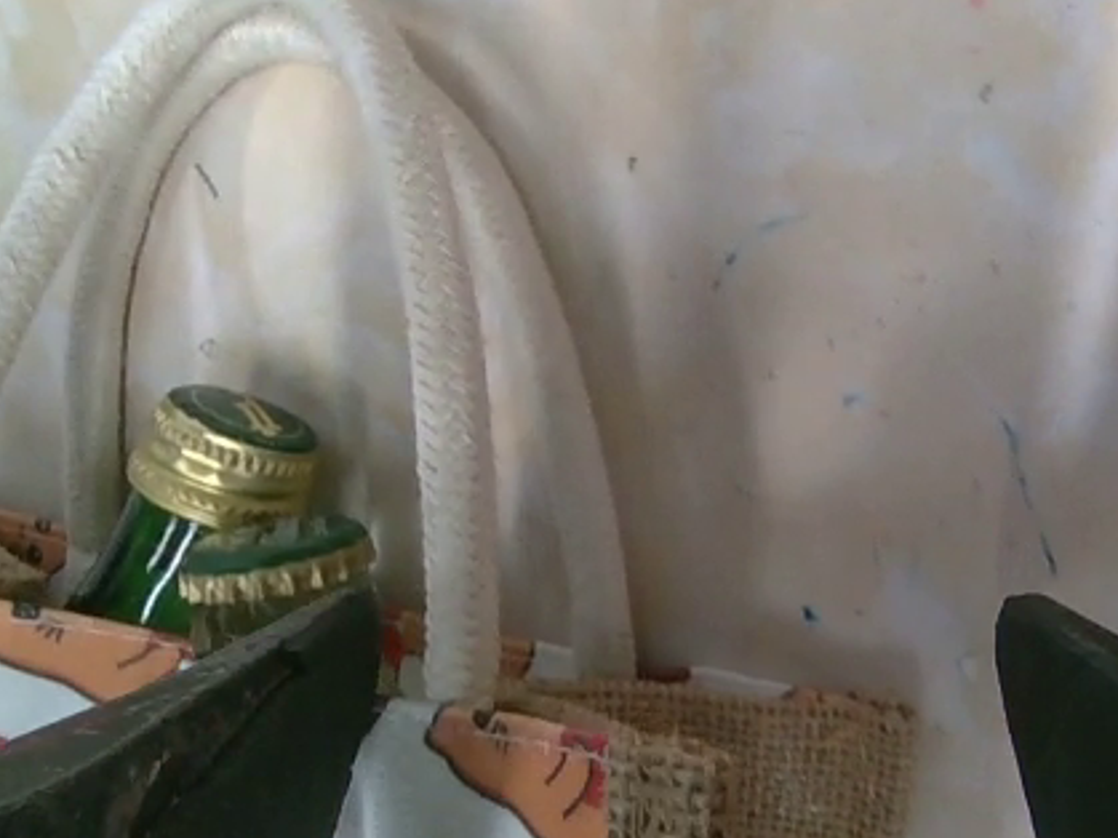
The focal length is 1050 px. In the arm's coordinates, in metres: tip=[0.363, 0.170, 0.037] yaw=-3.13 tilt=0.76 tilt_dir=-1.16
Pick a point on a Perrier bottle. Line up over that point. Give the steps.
Perrier bottle: pixel (225, 463)
Where the gripper would land: (731, 571)
Gap right in the picture ≈ -0.078 m
Gap up in the picture ≈ 0.016 m
Picture right, in the arm's axes = (cos(yaw), sin(yaw)) = (cos(-3.13), sin(-3.13)) = (-1.000, -0.012)
Picture up, in the arm's axes = (-sin(yaw), cos(yaw)) = (0.012, -1.000)
Move = gap right * picture right + gap up * picture up = -0.078 * (-1.000, -0.012) + 0.016 * (0.012, -1.000) = (0.078, -0.015) m
Goal = tip + move = (0.363, 0.170) + (0.078, -0.015) = (0.441, 0.155) m
Distance to move = sqrt(0.078^2 + (-0.015)^2) = 0.079 m
Lined up before the move (within 0.02 m)? 0.079 >= 0.02, so no
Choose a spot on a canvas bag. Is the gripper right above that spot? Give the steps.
Canvas bag: pixel (214, 30)
Where the gripper would land: (731, 571)
Gap right in the picture ≈ -0.092 m
Gap up in the picture ≈ 0.086 m
Picture right, in the arm's axes = (cos(yaw), sin(yaw)) = (cos(-3.13), sin(-3.13)) = (-1.000, -0.012)
Picture up, in the arm's axes = (-sin(yaw), cos(yaw)) = (0.012, -1.000)
Move = gap right * picture right + gap up * picture up = -0.092 * (-1.000, -0.012) + 0.086 * (0.012, -1.000) = (0.093, -0.085) m
Goal = tip + move = (0.363, 0.170) + (0.093, -0.085) = (0.456, 0.085) m
Distance to move = sqrt(0.093^2 + (-0.085)^2) = 0.126 m
Lined up (within 0.02 m)? 0.126 >= 0.02, so no
